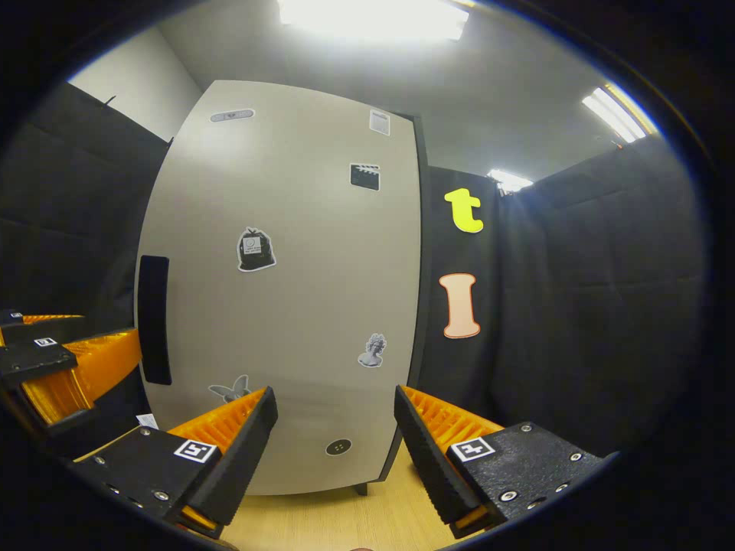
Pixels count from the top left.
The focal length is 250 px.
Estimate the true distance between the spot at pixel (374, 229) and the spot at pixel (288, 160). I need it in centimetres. 14.3 cm
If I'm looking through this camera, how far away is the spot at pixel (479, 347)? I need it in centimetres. 92.1 cm
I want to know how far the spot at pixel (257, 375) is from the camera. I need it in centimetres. 21.2 cm
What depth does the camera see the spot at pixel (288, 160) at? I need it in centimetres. 24.5 cm
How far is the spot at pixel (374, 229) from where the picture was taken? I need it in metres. 0.303 m
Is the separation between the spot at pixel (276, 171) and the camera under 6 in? No
